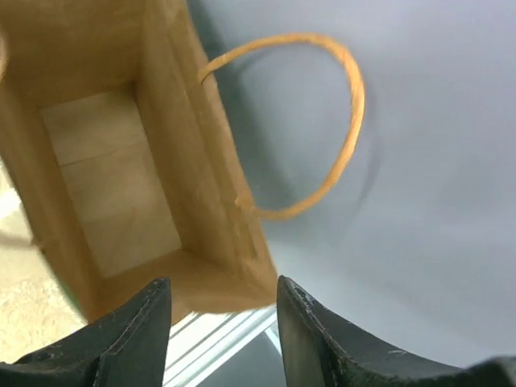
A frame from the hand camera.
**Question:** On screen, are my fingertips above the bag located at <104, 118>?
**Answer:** No.

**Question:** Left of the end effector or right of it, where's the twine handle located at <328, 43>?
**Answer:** Right!

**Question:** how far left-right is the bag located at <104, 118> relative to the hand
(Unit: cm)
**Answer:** Approximately 14.2cm to the left.

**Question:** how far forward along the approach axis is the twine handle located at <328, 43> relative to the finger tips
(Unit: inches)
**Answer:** About 3.7in, forward only.

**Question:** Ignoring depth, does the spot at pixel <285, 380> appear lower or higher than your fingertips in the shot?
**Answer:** The spot at pixel <285, 380> is lower in the shot.

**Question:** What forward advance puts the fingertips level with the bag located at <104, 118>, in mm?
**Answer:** Still 312mm.

